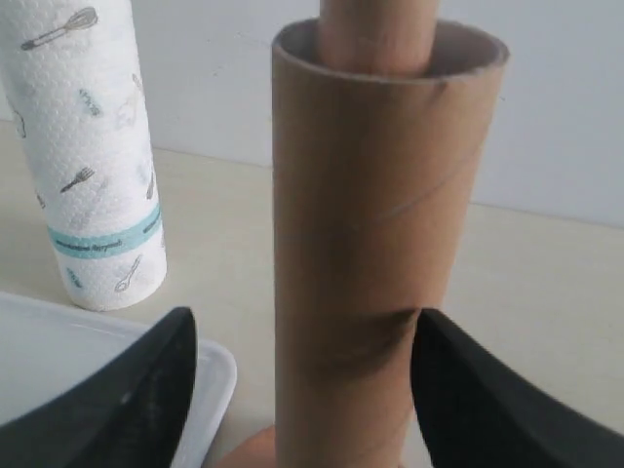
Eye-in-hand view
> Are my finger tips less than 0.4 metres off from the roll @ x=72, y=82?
Yes.
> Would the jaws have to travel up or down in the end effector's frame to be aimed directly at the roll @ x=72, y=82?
Up.
